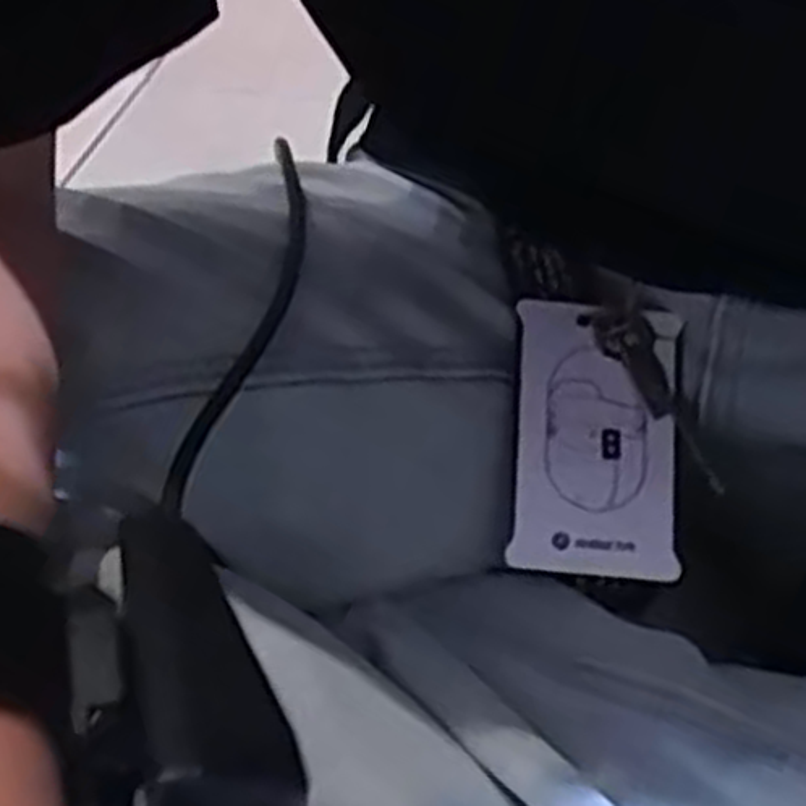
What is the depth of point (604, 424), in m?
0.366
